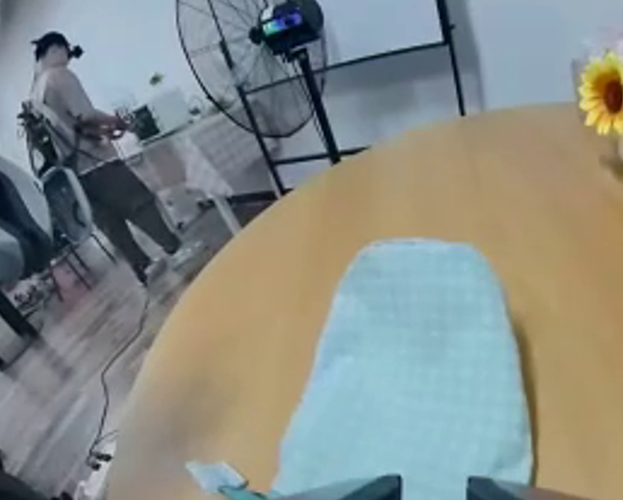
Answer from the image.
Input: Looking at this photo, what's the depth of the pouch at (x=411, y=373)? A rough figure will do. Reply in plain English.
Output: About 21 cm from the camera.
Input: Can you tell me which is farther away, the spot at pixel (x=105, y=324) or the spot at pixel (x=312, y=92)? Reply in plain English.
Output: The spot at pixel (x=105, y=324), by depth.
Input: Note to self: check how much farther the spot at pixel (x=457, y=204) is from the camera than the spot at pixel (x=435, y=448). A rough figure will do. Reply in plain English.
Output: The spot at pixel (x=457, y=204) sits 23 cm further back.
Input: So how far away from us is the spot at pixel (x=561, y=30) in this picture? A rough figure will do. Reply in plain English.
Output: The camera is 130 cm from the spot at pixel (x=561, y=30).
Input: What's the distance between the spot at pixel (x=435, y=254) and the spot at pixel (x=105, y=324)? A rough figure will do. Reply in plain English.
Output: Looks like 280 cm.
